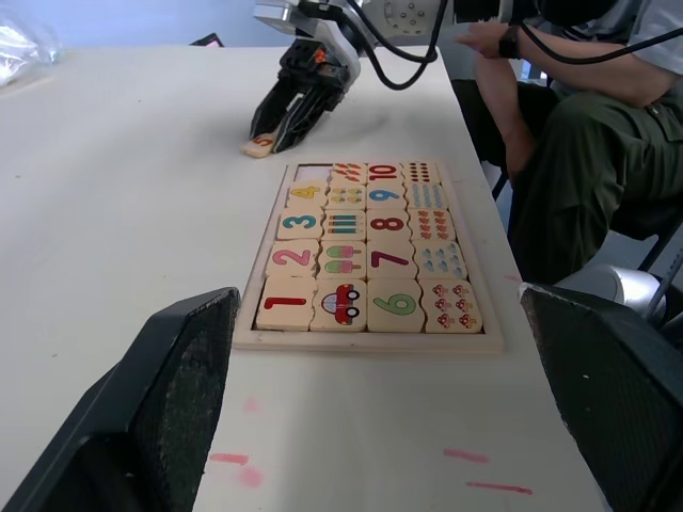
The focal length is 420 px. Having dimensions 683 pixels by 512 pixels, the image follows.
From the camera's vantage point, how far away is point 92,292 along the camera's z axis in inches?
9.49

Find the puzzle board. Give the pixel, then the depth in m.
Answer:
[368,340], 0.208 m

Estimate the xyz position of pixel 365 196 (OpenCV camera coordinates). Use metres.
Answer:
(0.017, -0.043, 0.313)

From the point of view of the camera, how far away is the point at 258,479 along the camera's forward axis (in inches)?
6.20

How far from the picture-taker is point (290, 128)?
38.7 cm

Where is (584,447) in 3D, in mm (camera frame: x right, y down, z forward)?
(46, 36, 78)

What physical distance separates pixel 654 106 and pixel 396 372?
0.987 meters

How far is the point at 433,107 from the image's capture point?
0.470 m

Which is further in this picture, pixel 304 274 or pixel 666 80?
pixel 666 80

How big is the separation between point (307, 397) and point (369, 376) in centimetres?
3.0

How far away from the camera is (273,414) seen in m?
0.179

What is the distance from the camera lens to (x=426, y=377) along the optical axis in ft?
0.630

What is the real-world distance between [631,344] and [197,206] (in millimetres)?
297

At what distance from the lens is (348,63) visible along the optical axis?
38.3cm

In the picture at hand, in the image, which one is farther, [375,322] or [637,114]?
[637,114]

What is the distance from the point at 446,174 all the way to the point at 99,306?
264mm

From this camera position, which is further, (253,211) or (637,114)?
(637,114)

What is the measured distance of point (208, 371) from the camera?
80 mm
